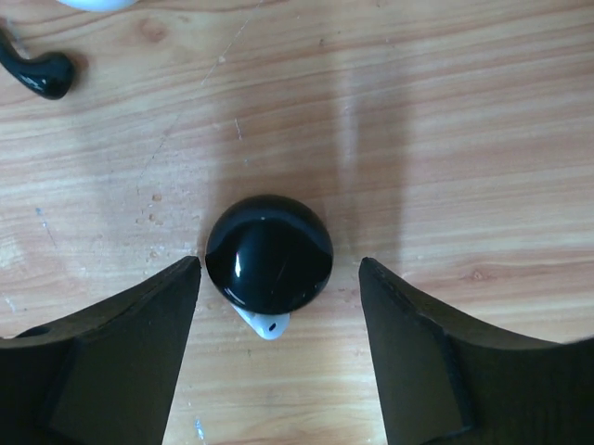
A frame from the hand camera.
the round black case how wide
about 4.7 cm
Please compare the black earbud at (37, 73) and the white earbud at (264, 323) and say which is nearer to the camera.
the black earbud
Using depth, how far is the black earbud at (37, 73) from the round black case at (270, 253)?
about 9.8 cm
